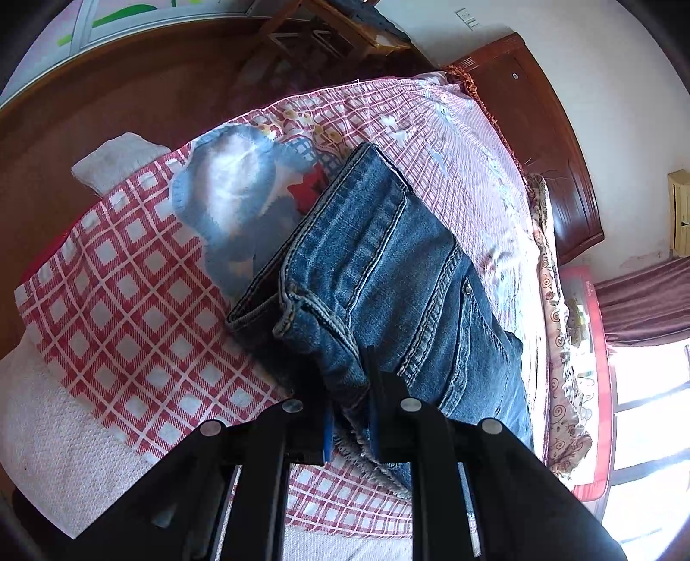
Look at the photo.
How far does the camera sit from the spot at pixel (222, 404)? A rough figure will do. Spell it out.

Eighty-seven millimetres

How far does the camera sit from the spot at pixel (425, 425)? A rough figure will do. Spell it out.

Sixty-six millimetres

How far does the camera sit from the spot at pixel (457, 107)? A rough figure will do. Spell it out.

Six hundred eighty-nine millimetres

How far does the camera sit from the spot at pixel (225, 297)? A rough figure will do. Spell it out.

Ninety-five millimetres

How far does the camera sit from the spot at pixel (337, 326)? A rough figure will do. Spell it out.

One hundred two millimetres

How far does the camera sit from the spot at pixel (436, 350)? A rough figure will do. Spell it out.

One hundred forty-four millimetres

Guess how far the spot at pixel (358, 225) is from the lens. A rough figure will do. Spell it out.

One hundred thirty-one millimetres

